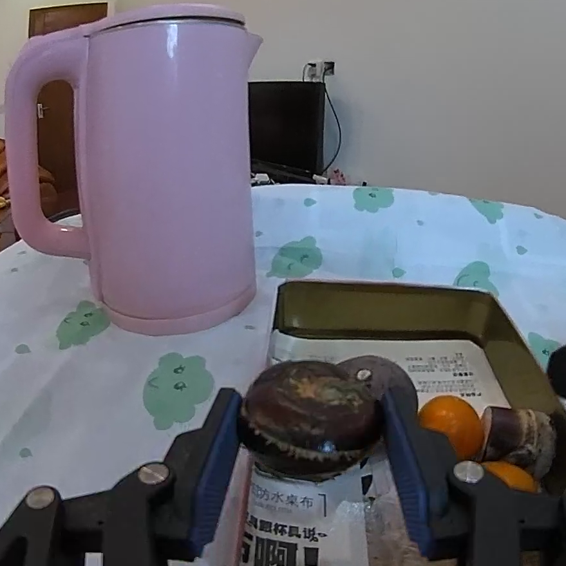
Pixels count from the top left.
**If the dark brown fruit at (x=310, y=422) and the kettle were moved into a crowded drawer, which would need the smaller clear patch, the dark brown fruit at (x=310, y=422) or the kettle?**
the dark brown fruit

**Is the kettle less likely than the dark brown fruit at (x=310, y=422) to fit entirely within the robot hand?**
yes

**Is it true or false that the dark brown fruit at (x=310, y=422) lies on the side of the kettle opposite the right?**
false

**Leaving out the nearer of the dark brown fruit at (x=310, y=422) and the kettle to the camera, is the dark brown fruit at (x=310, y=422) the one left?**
no

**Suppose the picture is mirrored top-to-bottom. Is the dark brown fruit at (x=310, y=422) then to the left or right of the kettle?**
right

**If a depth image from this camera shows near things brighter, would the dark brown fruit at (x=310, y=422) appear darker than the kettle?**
no

